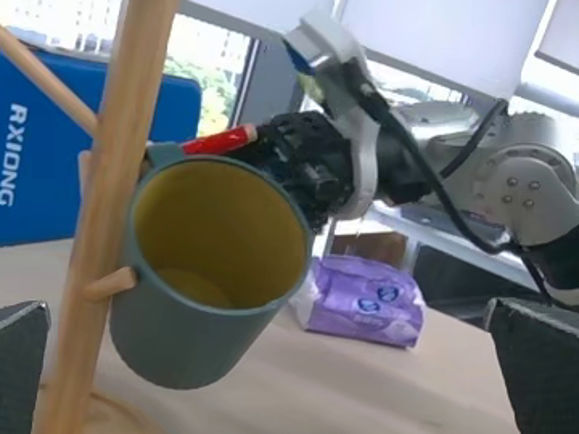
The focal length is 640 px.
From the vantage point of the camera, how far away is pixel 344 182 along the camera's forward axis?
0.380 meters

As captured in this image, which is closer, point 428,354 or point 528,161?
point 528,161

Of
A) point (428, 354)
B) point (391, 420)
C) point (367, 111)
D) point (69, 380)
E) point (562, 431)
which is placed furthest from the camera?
point (428, 354)

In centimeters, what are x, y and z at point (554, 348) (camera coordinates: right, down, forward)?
(3.5, 1.8, 8.8)

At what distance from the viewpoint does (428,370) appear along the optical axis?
1.991 feet

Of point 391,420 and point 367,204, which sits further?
point 391,420

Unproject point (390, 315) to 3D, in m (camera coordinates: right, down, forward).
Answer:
(0.096, 0.096, 0.621)

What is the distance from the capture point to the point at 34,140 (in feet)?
1.747

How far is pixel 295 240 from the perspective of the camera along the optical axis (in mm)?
306

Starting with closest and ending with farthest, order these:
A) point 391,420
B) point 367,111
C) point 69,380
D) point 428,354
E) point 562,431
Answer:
point 562,431, point 69,380, point 367,111, point 391,420, point 428,354

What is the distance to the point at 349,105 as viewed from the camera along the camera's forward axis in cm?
37.6

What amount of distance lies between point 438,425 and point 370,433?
73 millimetres

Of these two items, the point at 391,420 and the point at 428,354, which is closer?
the point at 391,420

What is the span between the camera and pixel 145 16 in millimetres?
255

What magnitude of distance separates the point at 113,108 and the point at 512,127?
0.824 feet

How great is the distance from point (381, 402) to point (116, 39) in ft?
1.180

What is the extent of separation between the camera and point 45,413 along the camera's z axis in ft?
0.973

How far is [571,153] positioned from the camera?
407 millimetres

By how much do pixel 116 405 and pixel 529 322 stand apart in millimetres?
311

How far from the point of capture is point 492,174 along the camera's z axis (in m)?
0.401

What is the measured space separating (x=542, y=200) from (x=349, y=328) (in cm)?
26.2

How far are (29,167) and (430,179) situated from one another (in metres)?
0.341

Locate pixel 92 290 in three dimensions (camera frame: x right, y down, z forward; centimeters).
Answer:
(-9.0, 3.3, 28.1)
